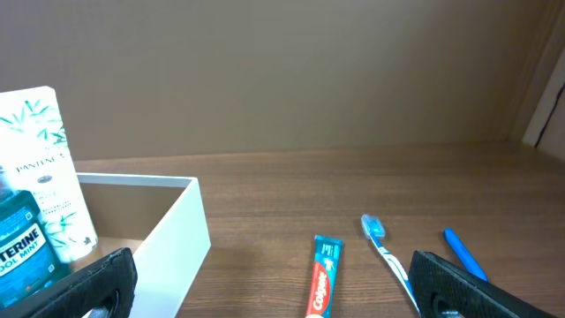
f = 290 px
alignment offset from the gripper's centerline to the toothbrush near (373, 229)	12 centimetres to the right, then 17 centimetres down
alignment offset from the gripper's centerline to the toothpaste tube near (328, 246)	6 centimetres to the right, then 17 centimetres down
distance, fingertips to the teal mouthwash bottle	29 centimetres
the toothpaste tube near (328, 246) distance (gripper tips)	27 centimetres
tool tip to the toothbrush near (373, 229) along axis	23 centimetres
